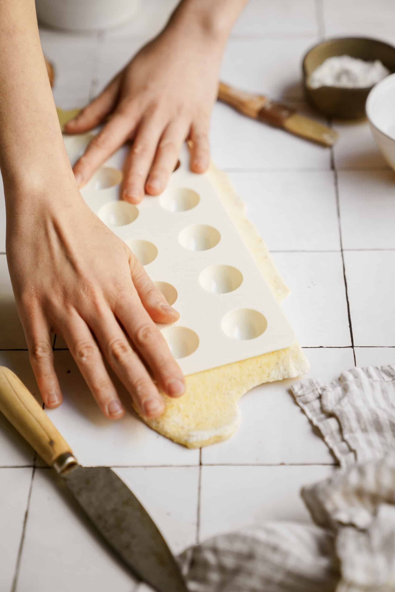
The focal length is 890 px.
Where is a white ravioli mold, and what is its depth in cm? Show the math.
Position in the image: (192, 264)
Endpoints: (90, 132), (259, 354)
Span in the image = sqrt((259 - 90)^2 + (354 - 132)^2) = 279 px
Physical span ≈ 21.0 cm
Distance = focal length * physical span / span in the image = 890 * 21.0 / 279 = 67.0 cm
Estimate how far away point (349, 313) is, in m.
0.670
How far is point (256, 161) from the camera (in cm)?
79.8
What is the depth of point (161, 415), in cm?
60.6
